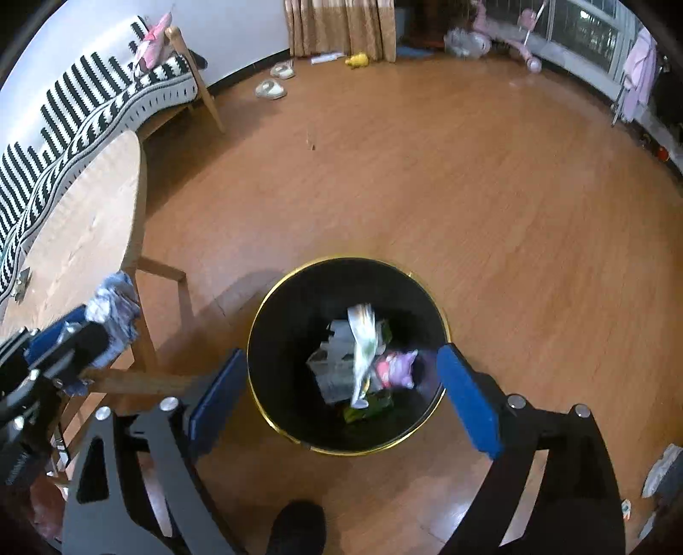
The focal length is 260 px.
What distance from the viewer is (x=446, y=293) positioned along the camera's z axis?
550 mm

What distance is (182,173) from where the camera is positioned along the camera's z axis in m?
0.927

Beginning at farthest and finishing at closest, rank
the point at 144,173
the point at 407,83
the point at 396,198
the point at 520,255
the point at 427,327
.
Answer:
the point at 407,83 → the point at 396,198 → the point at 520,255 → the point at 427,327 → the point at 144,173

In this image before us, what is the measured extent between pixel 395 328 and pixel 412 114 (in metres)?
0.885

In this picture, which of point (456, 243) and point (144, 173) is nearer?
point (144, 173)

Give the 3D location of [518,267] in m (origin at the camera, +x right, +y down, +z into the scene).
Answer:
(0.439, -0.033, 0.548)

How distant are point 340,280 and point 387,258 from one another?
261 mm

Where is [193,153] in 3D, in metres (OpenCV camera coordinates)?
(-0.710, -0.604, 0.993)

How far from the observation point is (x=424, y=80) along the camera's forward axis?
3.388 feet

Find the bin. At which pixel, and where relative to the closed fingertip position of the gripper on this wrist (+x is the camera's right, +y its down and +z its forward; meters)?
(273, 329), offset (-0.097, 0.032, 0.225)

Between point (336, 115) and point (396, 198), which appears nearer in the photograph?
point (396, 198)

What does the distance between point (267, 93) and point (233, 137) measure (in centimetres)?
40.8

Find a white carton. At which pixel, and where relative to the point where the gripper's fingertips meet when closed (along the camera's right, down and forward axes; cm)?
(333, 372), offset (-1.6, 12.0, 29.9)

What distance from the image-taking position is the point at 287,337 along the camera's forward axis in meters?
0.396

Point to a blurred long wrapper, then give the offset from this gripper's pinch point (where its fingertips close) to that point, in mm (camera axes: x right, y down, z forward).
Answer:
(363,354), offset (33, 84, 281)

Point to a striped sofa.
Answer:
(86, 103)

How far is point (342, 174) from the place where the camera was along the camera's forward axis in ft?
2.473

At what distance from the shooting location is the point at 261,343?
0.325 m

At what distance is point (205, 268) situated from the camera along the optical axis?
676 millimetres

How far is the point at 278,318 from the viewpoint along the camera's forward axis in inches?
14.11

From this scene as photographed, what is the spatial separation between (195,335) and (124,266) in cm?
51.5
